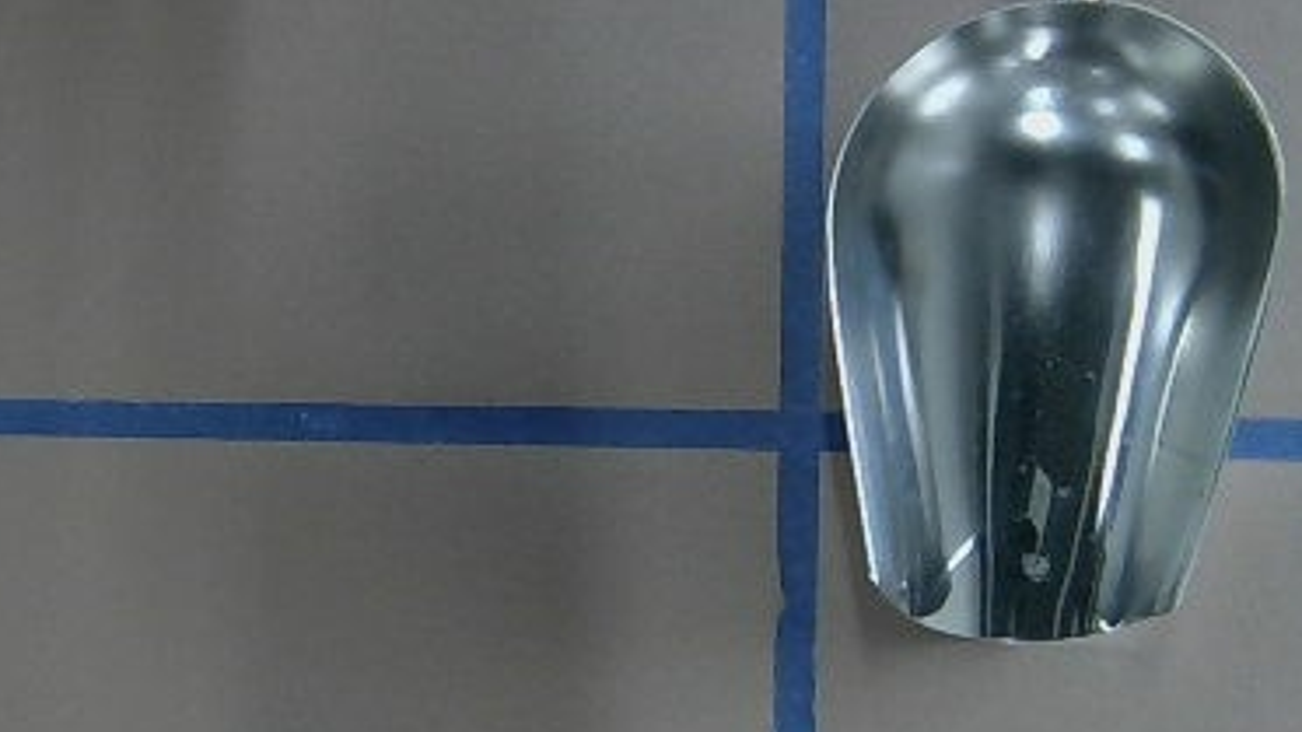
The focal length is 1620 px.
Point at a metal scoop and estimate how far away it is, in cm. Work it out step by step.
Pixel: (1058, 183)
Endpoints: (894, 75), (1275, 152)
Size in the image = sqrt((1275 - 894)**2 + (152 - 75)**2) = 389 px
Actual size ~ 8.2 cm
Depth = focal length * actual size / size in the image = 1620 * 8.2 / 389 = 34.1 cm
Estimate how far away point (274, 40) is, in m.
0.435
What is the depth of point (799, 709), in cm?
39.6
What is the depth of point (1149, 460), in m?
0.365
